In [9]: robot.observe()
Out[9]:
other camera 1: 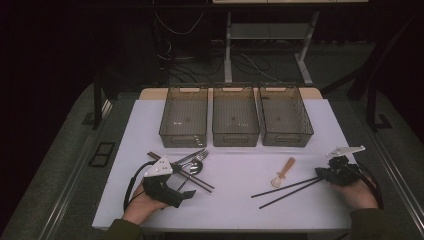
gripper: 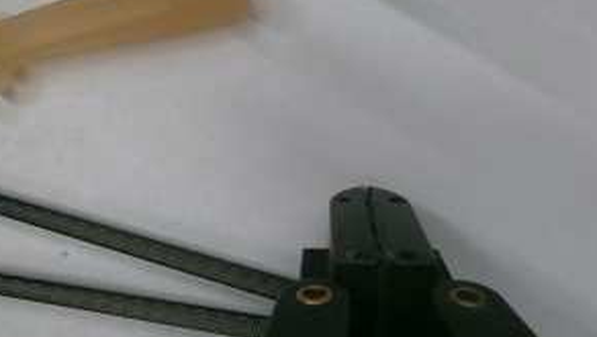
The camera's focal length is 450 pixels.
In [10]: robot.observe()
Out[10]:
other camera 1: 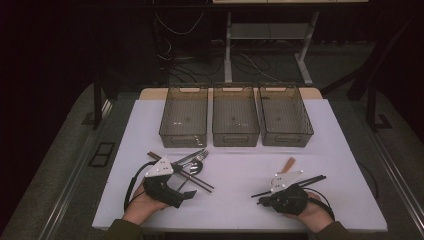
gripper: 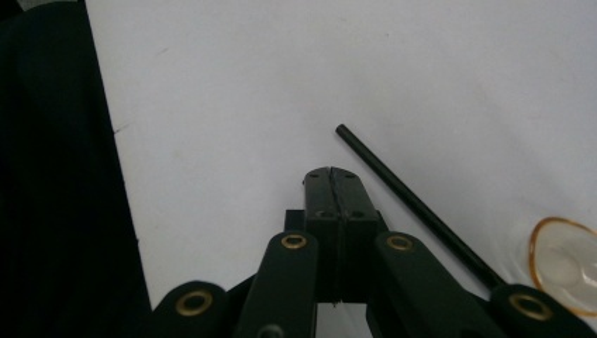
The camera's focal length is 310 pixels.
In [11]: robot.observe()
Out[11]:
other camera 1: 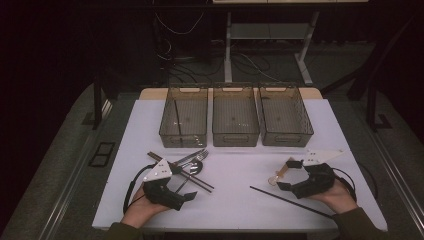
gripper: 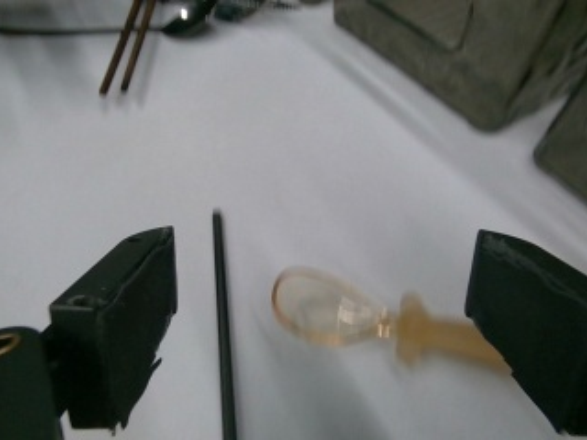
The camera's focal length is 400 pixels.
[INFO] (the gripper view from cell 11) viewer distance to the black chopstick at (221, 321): 16.4 cm
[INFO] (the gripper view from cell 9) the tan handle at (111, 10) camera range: 12.3 cm
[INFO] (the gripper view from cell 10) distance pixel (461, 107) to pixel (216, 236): 10.9 cm
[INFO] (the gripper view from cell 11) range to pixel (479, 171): 20.3 cm
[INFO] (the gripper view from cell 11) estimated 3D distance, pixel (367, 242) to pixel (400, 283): 2.4 cm
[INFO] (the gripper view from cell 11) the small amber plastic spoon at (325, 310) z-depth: 16.6 cm
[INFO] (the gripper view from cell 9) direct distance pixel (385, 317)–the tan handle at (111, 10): 10.5 cm
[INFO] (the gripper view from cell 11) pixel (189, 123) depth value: 23.7 cm
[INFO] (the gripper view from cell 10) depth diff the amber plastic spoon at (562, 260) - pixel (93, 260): -10.1 cm
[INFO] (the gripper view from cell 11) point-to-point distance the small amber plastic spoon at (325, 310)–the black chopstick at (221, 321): 4.3 cm
